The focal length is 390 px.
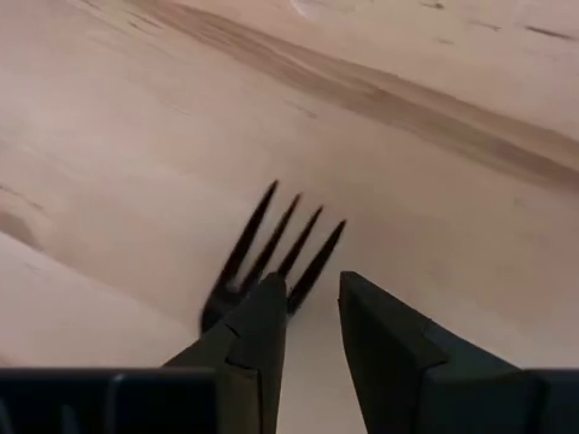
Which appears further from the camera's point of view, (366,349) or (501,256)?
(501,256)

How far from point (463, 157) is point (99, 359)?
133 mm

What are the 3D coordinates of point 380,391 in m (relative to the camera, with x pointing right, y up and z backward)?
(0.018, -0.034, -0.077)

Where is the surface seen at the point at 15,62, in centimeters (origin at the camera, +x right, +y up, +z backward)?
(-9.1, 5.2, -12.7)

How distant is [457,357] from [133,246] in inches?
3.98

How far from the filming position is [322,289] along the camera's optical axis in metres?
0.12

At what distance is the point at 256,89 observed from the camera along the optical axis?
11.6 cm

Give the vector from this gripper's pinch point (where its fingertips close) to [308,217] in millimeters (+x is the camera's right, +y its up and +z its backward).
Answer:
(-2, 19, -7)

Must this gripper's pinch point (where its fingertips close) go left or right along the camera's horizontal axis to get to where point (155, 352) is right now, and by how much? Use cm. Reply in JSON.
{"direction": "left", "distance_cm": 5.2}

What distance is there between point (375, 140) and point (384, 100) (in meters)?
0.01

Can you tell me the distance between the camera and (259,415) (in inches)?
2.62

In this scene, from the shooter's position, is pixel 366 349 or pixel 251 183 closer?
pixel 366 349

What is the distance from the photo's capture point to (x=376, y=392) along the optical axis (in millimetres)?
79

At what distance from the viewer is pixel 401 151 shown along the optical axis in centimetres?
11.1

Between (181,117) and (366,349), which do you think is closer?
(366,349)

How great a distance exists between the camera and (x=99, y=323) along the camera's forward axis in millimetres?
130

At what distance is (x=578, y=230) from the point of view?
0.11m

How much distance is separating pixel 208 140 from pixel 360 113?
4.6 cm

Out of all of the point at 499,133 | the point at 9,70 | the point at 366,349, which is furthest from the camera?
the point at 9,70

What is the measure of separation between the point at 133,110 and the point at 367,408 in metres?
0.11

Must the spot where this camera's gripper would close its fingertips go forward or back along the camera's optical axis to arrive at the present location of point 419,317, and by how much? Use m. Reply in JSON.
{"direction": "back", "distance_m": 0.033}

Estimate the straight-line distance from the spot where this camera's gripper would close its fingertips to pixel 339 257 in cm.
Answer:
1.2

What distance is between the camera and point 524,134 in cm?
10.6

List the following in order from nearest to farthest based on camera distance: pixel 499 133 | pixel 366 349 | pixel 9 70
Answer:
pixel 366 349 < pixel 499 133 < pixel 9 70

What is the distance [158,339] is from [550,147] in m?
0.13

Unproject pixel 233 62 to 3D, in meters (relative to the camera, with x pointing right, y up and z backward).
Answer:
(-0.017, 0.046, -0.116)

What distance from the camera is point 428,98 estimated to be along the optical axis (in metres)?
0.11
